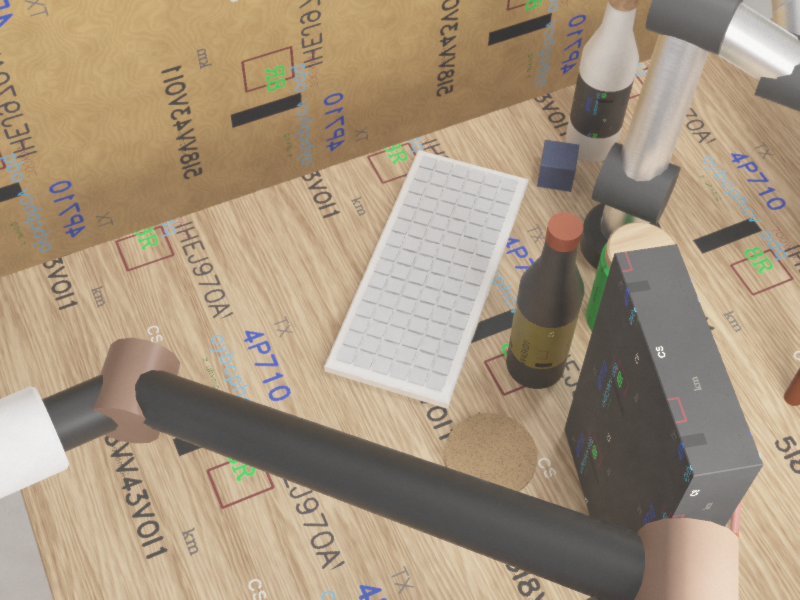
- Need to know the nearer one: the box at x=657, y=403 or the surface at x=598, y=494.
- The box at x=657, y=403.
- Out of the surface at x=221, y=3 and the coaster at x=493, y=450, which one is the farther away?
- The surface at x=221, y=3.
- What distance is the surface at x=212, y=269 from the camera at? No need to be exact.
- 1257 mm.
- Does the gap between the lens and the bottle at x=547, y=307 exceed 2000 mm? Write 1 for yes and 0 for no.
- 0
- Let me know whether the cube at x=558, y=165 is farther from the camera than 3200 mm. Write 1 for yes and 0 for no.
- 0
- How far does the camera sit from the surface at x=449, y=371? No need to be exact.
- 1176 mm.
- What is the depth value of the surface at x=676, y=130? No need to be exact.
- 1121 mm.
